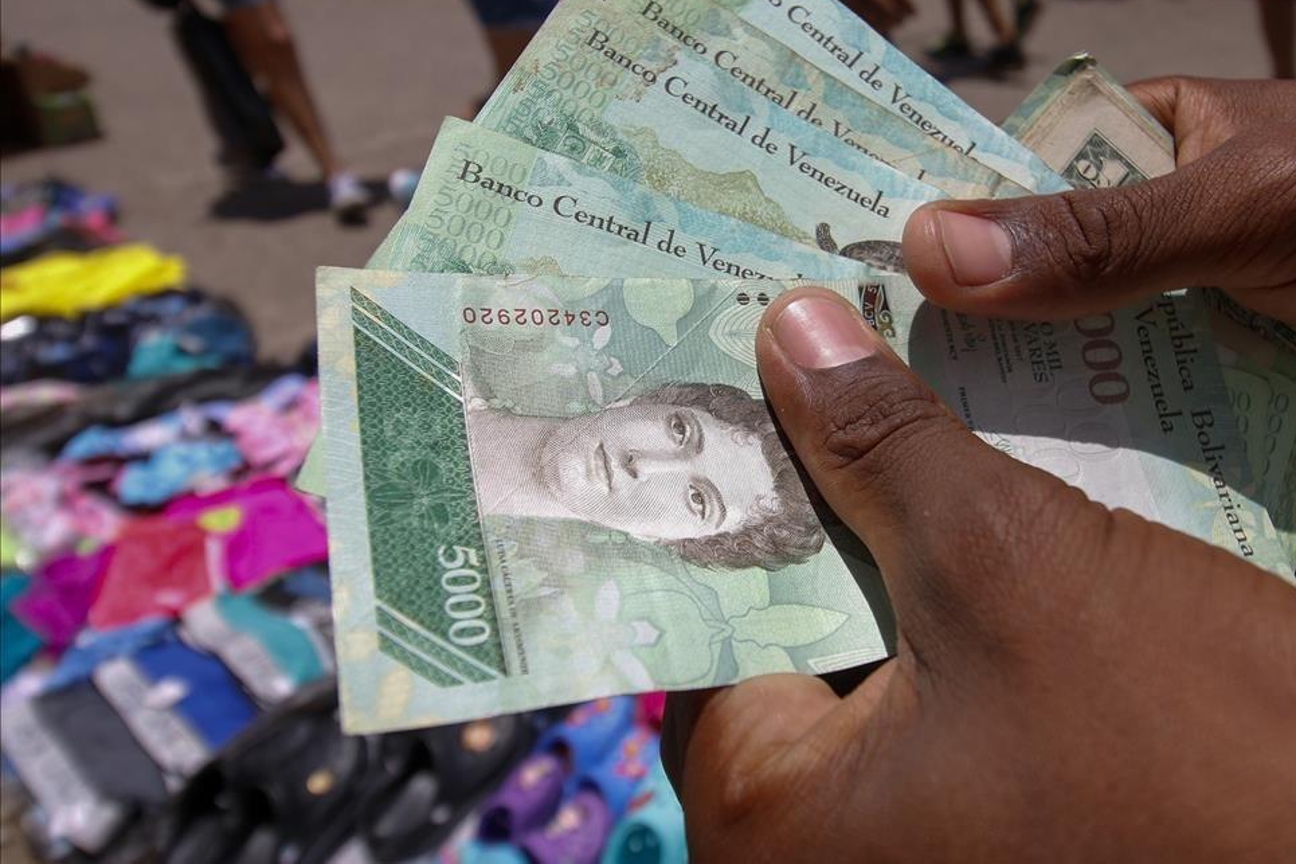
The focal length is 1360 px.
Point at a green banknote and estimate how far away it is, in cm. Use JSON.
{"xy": [682, 479], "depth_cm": 21.8}
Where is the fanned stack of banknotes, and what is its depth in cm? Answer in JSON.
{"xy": [639, 390], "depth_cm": 22.7}
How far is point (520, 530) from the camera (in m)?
0.208
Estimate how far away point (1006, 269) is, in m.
0.215
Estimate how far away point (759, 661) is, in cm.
20.5
